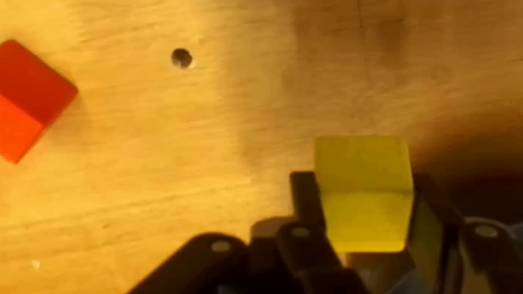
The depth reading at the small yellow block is one hundred sixty-three millimetres.
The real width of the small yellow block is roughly twenty-seven millimetres.
